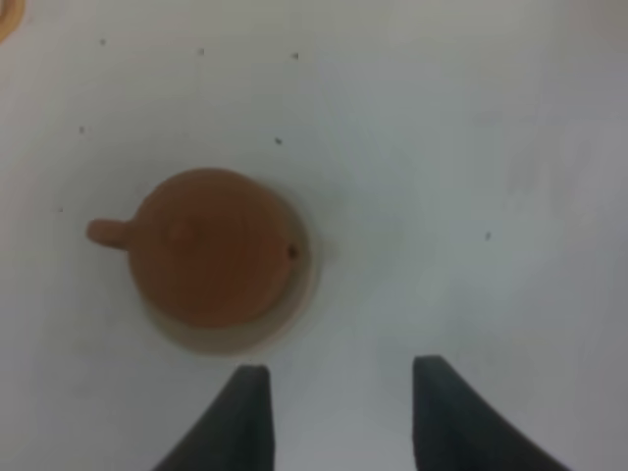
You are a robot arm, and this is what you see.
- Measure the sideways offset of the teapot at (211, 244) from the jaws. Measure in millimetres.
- Left by 50 mm
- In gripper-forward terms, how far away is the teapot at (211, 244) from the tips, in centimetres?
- 18.0 cm
